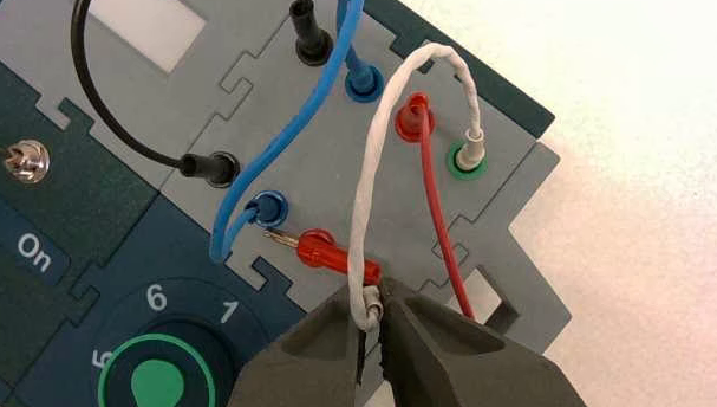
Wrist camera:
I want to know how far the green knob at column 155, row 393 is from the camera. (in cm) Around 16.5 cm
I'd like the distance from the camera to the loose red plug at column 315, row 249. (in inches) Around 6.8 in
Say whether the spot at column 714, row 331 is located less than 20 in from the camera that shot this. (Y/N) Y
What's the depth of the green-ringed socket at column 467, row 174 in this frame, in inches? Around 7.0 in
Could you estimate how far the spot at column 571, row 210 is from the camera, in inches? Around 10.2 in
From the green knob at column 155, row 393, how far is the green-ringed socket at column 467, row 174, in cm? Around 13.0 cm
